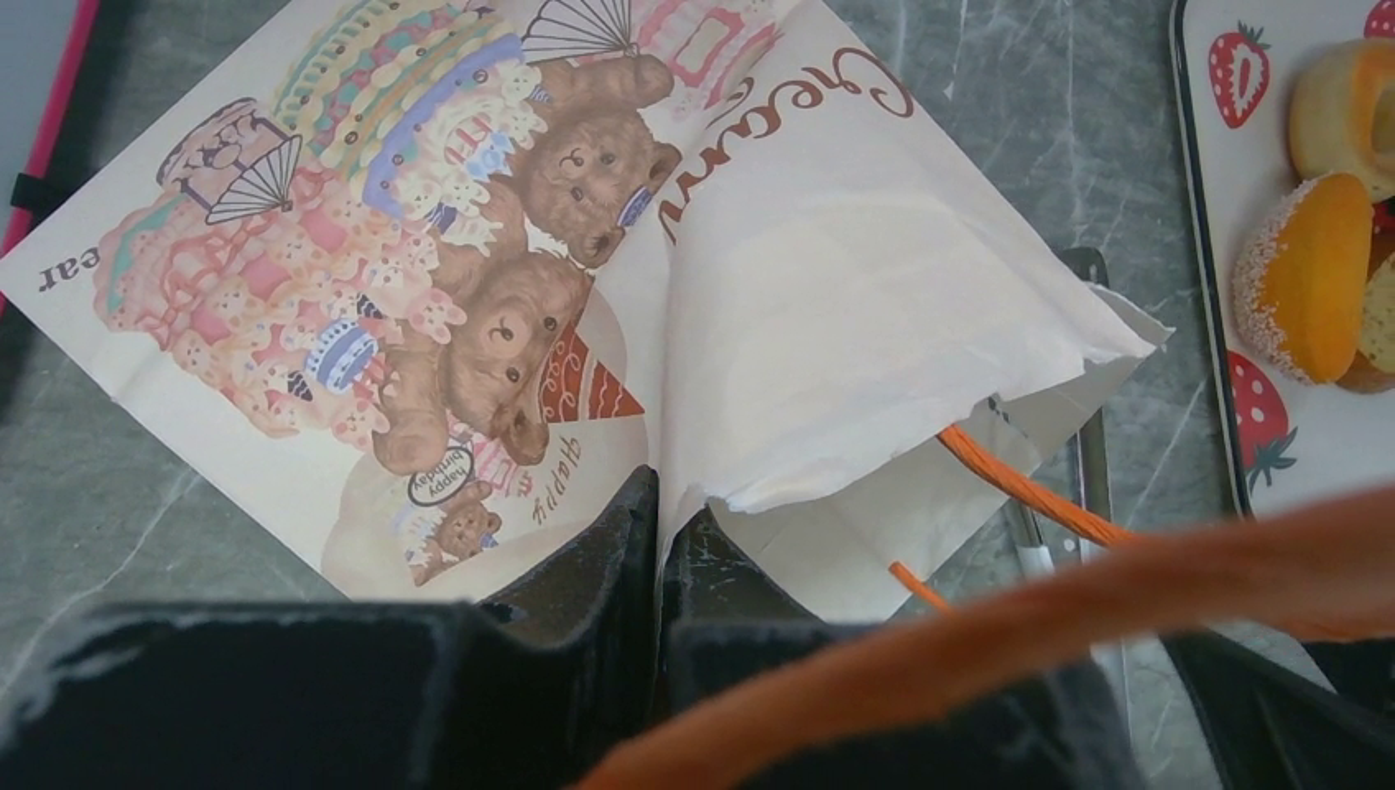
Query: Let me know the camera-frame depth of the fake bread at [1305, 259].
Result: 37.4cm
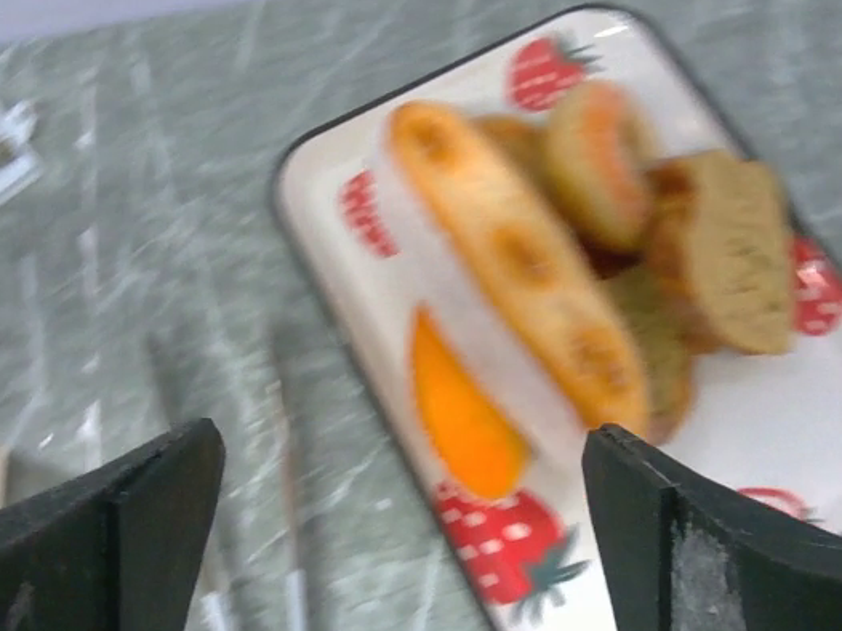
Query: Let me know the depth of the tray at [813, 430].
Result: 37.4cm
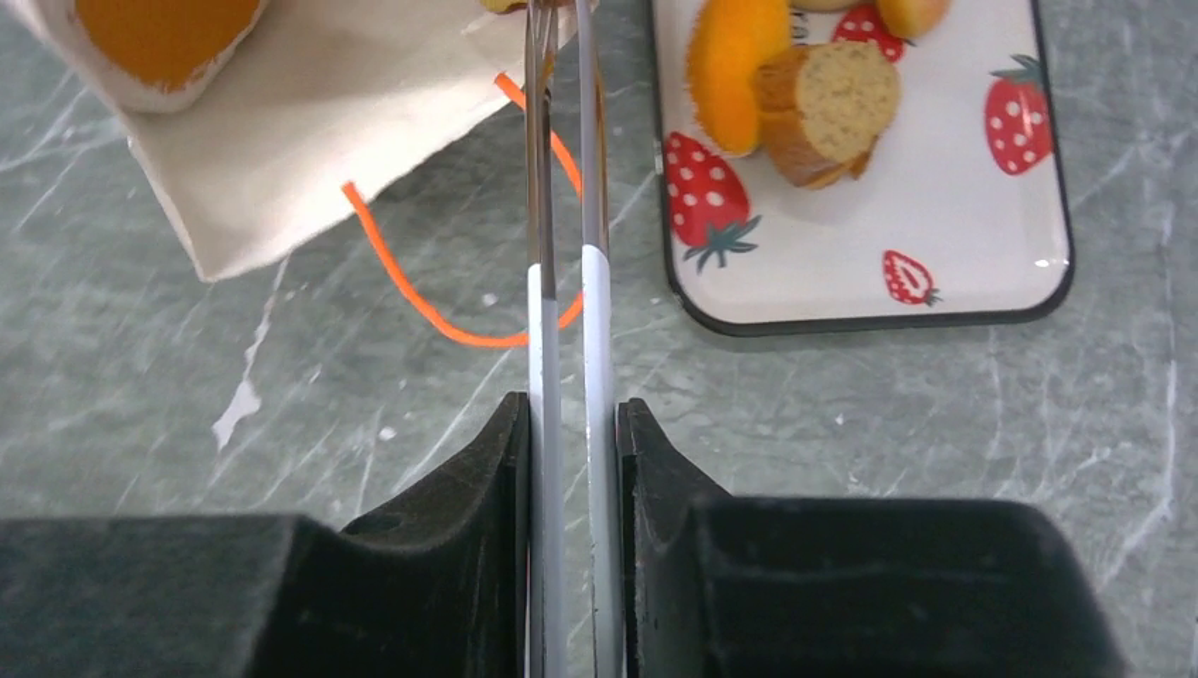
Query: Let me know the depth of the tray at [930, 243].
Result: 38.8cm
